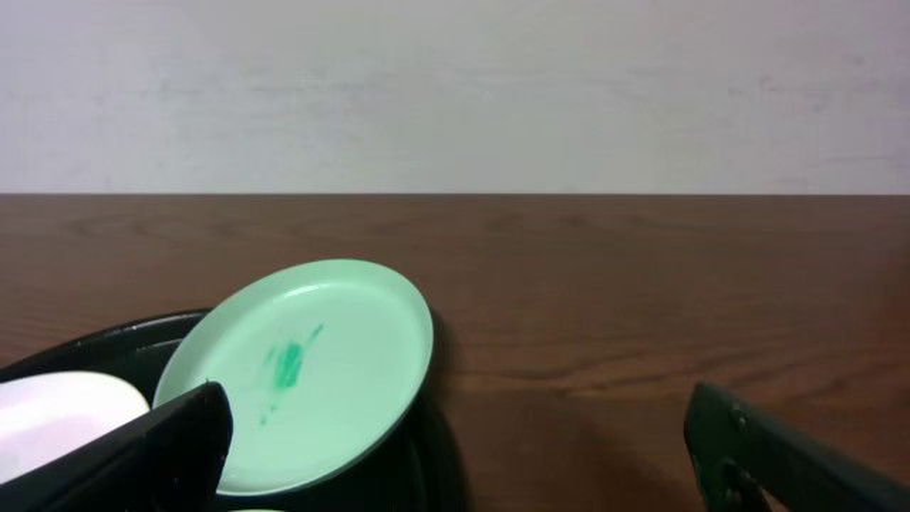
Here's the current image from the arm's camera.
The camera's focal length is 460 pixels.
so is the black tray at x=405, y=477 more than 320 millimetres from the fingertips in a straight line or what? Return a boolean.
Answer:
false
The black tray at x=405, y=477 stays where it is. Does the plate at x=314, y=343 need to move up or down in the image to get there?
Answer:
down
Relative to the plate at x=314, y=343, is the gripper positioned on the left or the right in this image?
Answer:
right
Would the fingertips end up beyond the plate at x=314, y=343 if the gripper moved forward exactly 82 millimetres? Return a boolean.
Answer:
false
